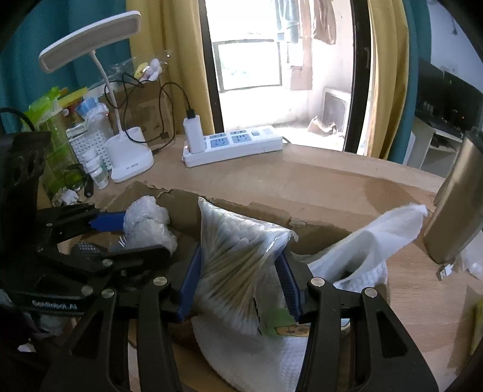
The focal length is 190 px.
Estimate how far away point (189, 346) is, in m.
0.109
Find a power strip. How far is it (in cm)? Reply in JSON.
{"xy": [232, 144], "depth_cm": 32.7}
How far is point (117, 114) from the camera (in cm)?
30.2
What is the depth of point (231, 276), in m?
0.106
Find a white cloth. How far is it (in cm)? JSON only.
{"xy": [378, 241], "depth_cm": 7.8}
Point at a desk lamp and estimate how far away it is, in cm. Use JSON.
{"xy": [131, 158], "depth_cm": 35.2}
